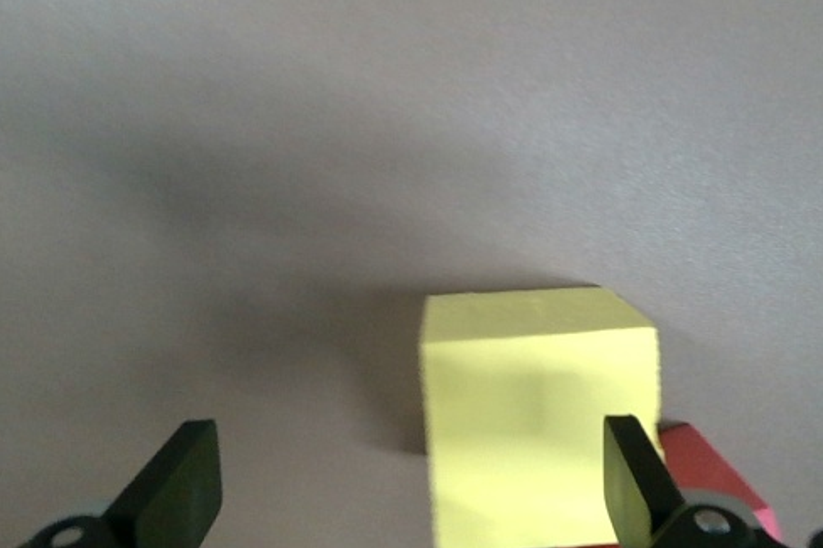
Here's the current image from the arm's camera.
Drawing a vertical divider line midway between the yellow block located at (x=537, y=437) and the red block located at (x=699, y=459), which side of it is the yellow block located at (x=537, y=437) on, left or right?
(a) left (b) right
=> (a) left
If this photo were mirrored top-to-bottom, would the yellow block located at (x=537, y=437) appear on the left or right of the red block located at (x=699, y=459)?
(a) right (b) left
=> (b) left
